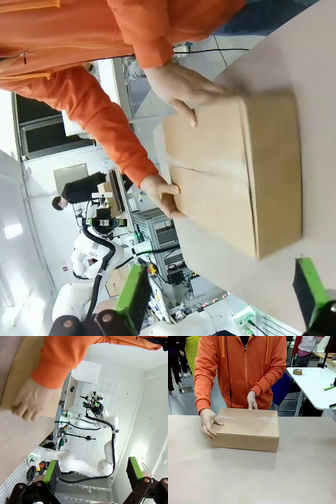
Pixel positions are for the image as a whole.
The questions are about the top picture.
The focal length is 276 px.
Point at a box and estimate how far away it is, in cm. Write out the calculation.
Location: (235, 172)
Opposite edges: (221, 100), (253, 256)
Size in pixels = sqrt((253 - 221)**2 + (256 - 100)**2) = 159 px
Actual size ~ 25.5 cm
Distance from the camera = focal length * actual size / size in pixels = 276 * 25.5 / 159 = 44.3 cm
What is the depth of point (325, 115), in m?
0.37
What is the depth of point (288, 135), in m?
0.41
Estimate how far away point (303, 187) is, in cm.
44.5
